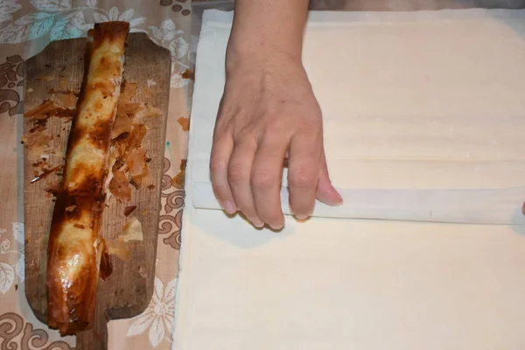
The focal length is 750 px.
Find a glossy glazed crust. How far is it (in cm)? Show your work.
Pixel: (84, 187)
Edge pixels: (63, 334), (108, 22)
Span in the image = √((108 − 63)² + (334 − 22)²) = 315 px
Actual span ≈ 31.0 cm
Depth = focal length × actual span ÷ span in the image = 750 × 31.0 ÷ 315 = 73.8 cm
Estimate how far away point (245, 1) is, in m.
0.777
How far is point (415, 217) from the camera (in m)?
0.726
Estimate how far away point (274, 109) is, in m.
0.719
